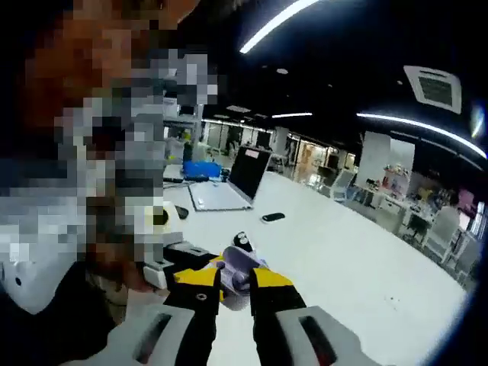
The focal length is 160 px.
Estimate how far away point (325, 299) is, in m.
0.269
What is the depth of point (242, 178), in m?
0.823
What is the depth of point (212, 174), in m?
1.157
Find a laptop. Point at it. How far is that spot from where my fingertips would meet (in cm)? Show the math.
Where the fingertips would meet: at (251, 258), depth ~ 12.8 cm
Laptop: at (236, 194), depth ~ 84.1 cm
Forward = object depth - fingertip depth = 84.1 - 12.8 = 71.3 cm
Right of the fingertips ~ -1.8 cm
Down from the fingertips ~ -5.0 cm
Distance = sqrt(forward**2 + right**2 + down**2) = sqrt(71.3**2 + (-1.8)**2 + (-5.0)**2) = 71.5 cm
